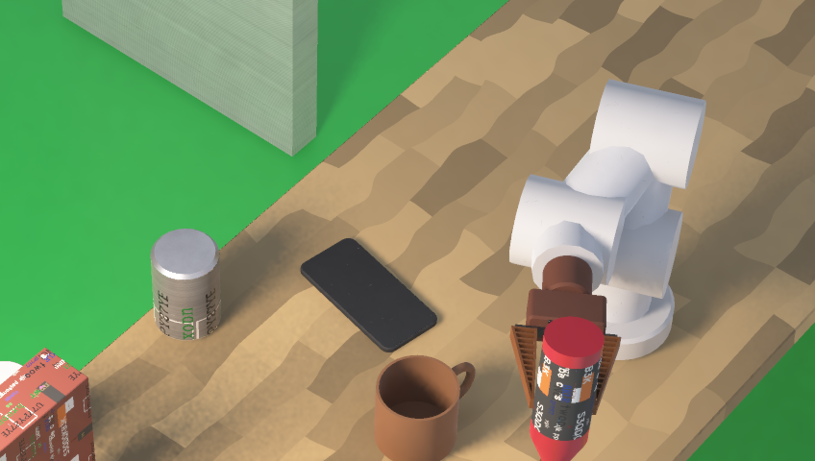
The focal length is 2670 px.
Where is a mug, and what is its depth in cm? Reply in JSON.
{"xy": [419, 407], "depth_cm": 288.1}
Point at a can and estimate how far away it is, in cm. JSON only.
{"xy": [185, 284], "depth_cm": 286.4}
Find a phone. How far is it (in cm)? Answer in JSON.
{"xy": [368, 295], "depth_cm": 298.0}
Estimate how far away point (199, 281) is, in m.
2.866
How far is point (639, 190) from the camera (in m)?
2.817
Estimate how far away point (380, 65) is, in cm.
425.3
